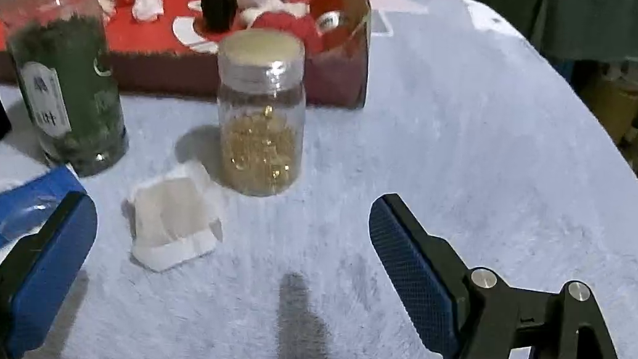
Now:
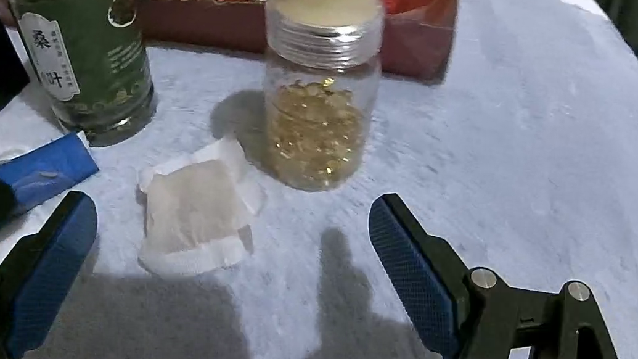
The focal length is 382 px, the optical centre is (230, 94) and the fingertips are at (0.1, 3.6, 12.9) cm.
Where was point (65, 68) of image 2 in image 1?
[59, 109]
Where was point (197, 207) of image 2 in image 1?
[175, 210]
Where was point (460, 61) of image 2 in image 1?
[378, 88]
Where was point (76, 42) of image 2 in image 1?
[67, 87]
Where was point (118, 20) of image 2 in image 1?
[101, 69]
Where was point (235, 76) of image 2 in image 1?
[192, 116]
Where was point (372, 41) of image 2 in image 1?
[297, 71]
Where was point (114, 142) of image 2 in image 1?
[97, 173]
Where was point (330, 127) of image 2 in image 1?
[272, 144]
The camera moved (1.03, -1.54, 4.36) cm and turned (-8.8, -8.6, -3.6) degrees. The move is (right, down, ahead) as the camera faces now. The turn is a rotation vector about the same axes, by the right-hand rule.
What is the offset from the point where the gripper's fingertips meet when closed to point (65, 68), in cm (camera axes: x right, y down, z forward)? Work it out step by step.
In image 1: (59, 109)
Lens distortion: small
Corrected for the turn = (59, 109) rotated by (8.8, 8.6, 3.6) degrees = (124, 42)
Shift in x = 124 − 65 = 59 px
Pixels from centre = 124 − 230 = -106 px
Depth = (focal length × move right − pixels from centre × move ahead) ÷ shift = (382 × 1.03 − (-106) × 4.36) ÷ 59 = (393.46 − (-462.16)) ÷ 59 = 855.62 ÷ 59 = 14.5 cm
Right of the camera ≈ -6.7 cm
Down from the camera ≈ -1.0 cm
From the fingertips = (right, down, depth) − fingertips = (-6.7, -1.0, 14.5) − (0.1, 3.6, 12.9) = (-6.8, -4.6, 1.6) cm
Between the fingers? no
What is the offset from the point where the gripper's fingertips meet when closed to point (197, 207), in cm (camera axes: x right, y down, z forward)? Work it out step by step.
In image 1: (175, 210)
Lens distortion: small
Corrected for the turn = (175, 210) rotated by (8.8, 8.6, 3.6) degrees = (229, 146)
Shift in y = 146 − 207 = -61 px
Pixels from centre = 146 − 94 = 52 px
Depth = (focal length × move down − pixels from centre × move ahead) ÷ shift = (382 × (-1.54) − 52 × 4.36) ÷ (-61) = (-588.28 − 226.72) ÷ (-61) = -815 ÷ (-61) = 13.4 cm
Right of the camera = (x − centre x) × depth ÷ focal length = (197 − 230) × 13.4 ÷ 382 = -1.2 cm
Down from the camera = (y − centre y) × depth ÷ focal length = (207 − 94) × 13.4 ÷ 382 = 4.0 cm
From the fingertips = (right, down, depth) − fingertips = (-1.2, 4.0, 13.4) − (0.1, 3.6, 12.9) = (-1.3, 0.4, 0.5) cm
Between the fingers? yes
